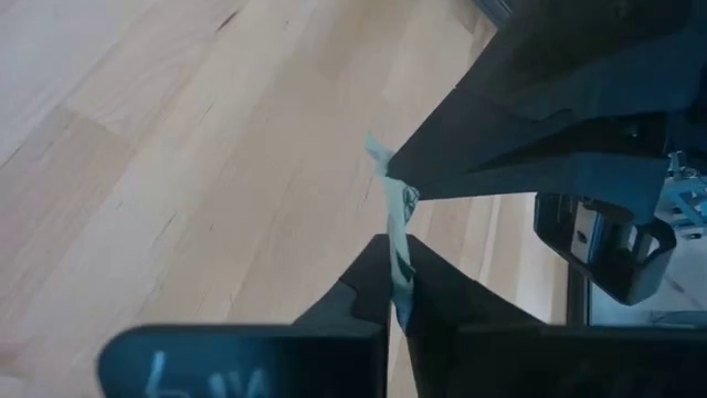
i need the depth for the point at (x=115, y=137)
Measure in centimeters. A rough figure will do. Say it as you would aloud. Twenty-two centimetres.
How far away from the viewer does the point at (x=256, y=48) sit in centimeters? A rough figure will do. Say it as you would aloud. Twenty-nine centimetres.
Say the depth of the point at (x=495, y=21). Measure in centimeters. A rough figure will do. Say it as you would aloud. Fifty-one centimetres.
distance from the point at (x=402, y=133) to the point at (x=115, y=137) in centimeters? A rough figure will do. Say it as you would aloud. Twenty-four centimetres.
Distance between the point at (x=346, y=112) and the point at (x=92, y=129) please
Measure in centimeters. A rough figure will do. Say it as you would aloud. Nineteen centimetres.
